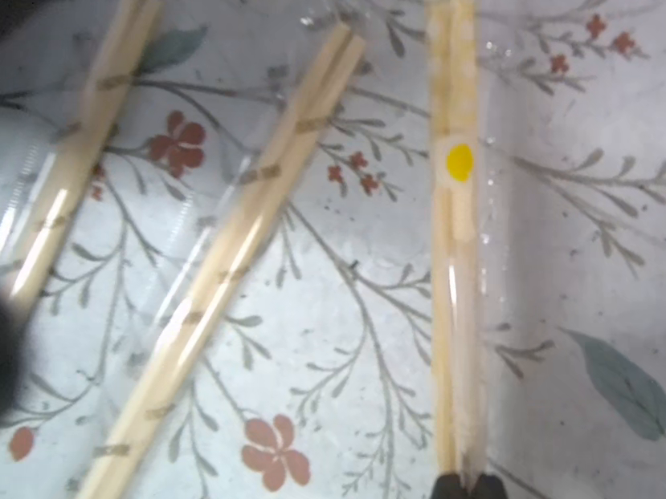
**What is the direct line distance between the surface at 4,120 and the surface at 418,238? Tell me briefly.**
Going straight from the surface at 4,120 to the surface at 418,238 covers 4.7 in.

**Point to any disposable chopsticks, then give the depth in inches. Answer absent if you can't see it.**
453,231, 4.4 in

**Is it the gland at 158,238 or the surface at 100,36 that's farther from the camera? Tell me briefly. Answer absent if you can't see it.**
absent

